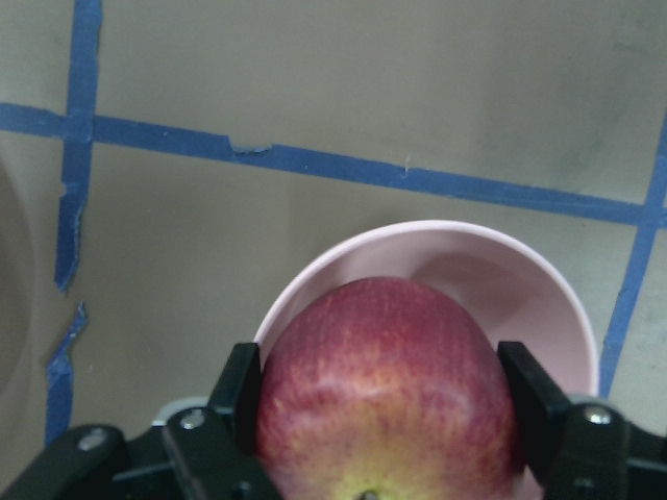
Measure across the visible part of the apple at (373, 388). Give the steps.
Actual span ≈ 6.5 cm
Opposite edges: (262, 388), (508, 388)
Span in pixels = 508 − 262 = 246 px
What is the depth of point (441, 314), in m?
0.136
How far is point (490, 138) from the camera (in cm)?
20.1
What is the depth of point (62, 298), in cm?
19.0
